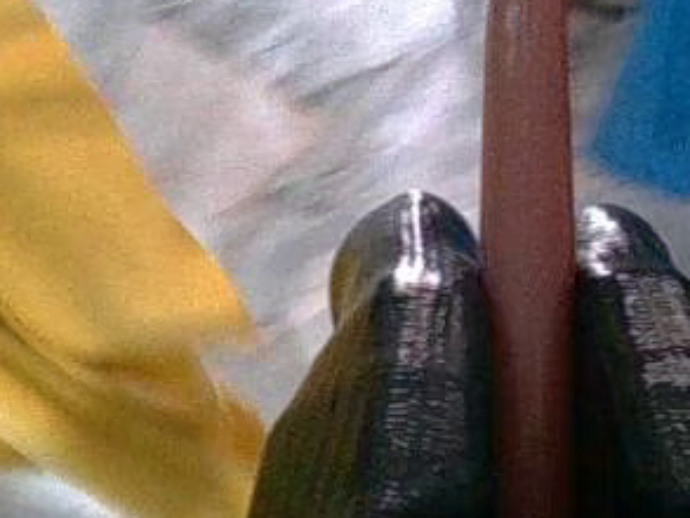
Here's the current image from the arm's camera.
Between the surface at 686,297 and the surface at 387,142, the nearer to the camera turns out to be the surface at 686,297.
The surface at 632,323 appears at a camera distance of 2.8 inches.
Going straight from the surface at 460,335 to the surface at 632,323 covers 0.5 inches.
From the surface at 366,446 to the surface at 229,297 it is 6.9 inches.
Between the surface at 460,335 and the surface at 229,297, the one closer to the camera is the surface at 460,335.
